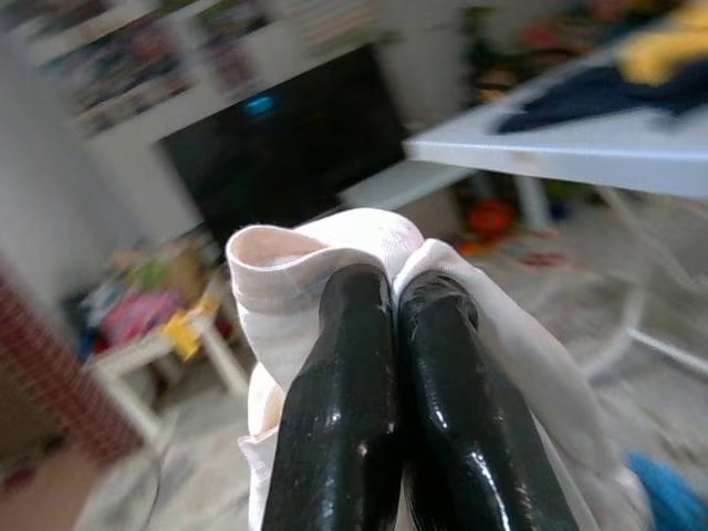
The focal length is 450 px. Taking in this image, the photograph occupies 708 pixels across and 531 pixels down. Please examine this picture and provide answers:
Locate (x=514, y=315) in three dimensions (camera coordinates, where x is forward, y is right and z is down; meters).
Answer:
(0.102, 0.035, 0.012)

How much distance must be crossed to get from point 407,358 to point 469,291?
0.027m

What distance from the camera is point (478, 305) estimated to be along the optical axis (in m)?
0.092

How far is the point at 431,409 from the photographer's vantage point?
0.197 feet

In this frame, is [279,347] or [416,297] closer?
[416,297]

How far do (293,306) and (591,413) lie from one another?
79 mm

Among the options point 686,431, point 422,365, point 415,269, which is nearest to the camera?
point 422,365

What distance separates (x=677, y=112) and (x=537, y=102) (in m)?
0.261

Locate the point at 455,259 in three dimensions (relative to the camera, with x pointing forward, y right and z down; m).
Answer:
(0.100, 0.021, -0.001)

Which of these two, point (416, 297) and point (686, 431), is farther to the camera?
point (686, 431)

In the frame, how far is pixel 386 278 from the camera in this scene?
0.090m

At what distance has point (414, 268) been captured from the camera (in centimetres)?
9.2

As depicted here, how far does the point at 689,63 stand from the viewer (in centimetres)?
50.8

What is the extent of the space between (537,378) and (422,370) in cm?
5.1

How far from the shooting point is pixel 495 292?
10.1 cm

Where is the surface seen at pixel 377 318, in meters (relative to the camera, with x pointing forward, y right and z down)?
(0.073, 0.003, 0.009)

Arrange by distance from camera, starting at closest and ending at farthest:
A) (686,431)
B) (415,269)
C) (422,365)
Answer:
(422,365) < (415,269) < (686,431)

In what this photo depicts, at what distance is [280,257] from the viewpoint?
0.102 metres

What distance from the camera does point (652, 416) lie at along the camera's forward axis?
974mm

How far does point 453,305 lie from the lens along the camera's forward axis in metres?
0.076

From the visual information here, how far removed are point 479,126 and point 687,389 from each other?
74.2cm

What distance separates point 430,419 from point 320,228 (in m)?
0.065
